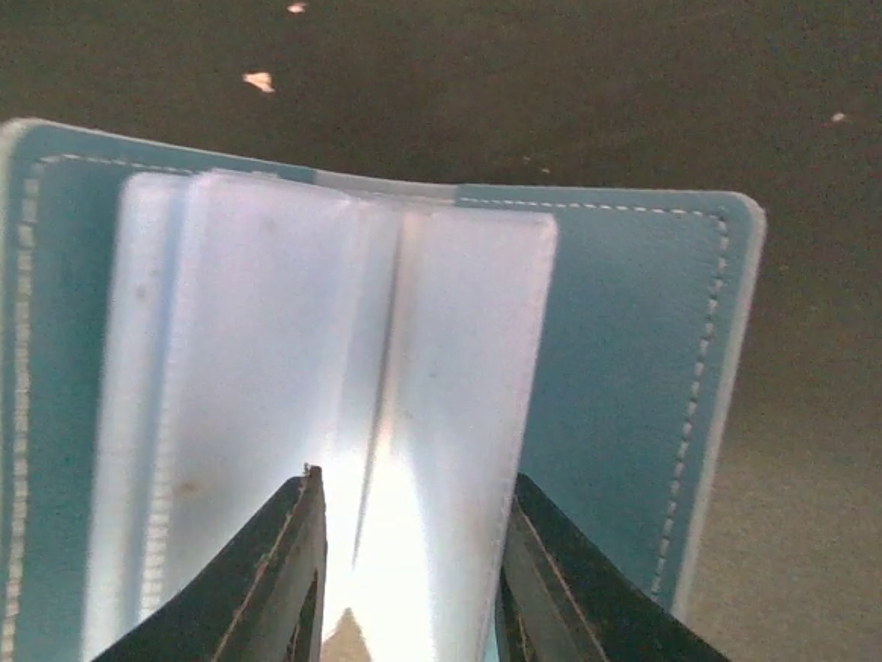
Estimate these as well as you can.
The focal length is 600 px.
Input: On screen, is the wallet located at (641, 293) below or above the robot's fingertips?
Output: above
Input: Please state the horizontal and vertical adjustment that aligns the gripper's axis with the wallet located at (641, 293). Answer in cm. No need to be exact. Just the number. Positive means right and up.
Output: 3, 3
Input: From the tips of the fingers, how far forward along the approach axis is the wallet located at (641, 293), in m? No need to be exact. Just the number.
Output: 0.01
